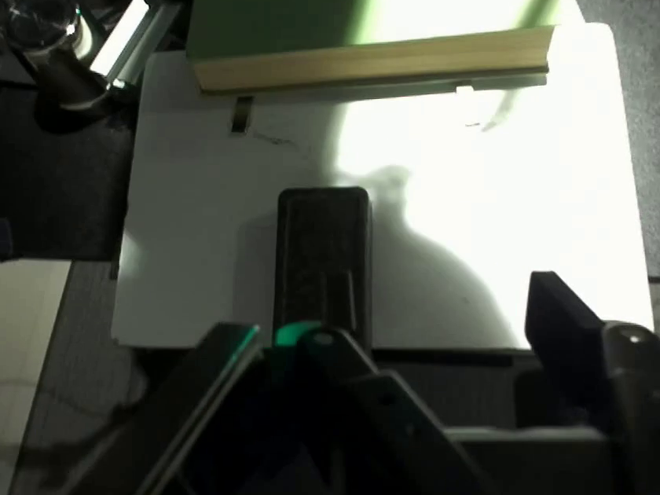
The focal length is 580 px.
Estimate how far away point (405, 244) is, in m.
0.33
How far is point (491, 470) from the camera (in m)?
0.09
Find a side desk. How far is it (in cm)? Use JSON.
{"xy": [188, 199], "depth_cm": 35.9}
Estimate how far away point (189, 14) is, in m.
0.41
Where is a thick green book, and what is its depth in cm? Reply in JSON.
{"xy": [377, 62], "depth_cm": 34.2}
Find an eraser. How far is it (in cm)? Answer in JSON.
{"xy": [323, 235], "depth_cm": 31.0}
